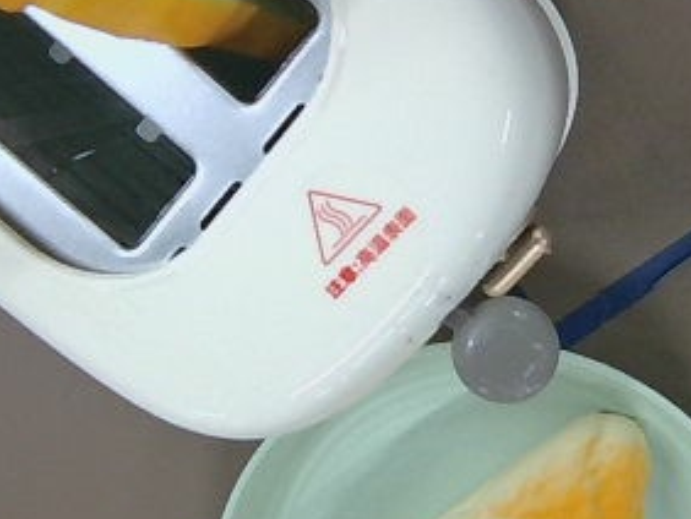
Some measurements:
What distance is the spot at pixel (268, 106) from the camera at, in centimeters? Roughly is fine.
24cm or so.
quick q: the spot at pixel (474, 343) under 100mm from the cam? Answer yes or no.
No
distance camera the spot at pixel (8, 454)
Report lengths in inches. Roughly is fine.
It's about 17in away.
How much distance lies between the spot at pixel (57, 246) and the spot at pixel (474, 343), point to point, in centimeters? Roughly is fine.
About 9cm, straight-line.
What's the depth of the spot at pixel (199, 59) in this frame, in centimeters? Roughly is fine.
24cm.
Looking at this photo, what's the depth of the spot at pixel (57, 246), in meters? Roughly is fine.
Roughly 0.25m.
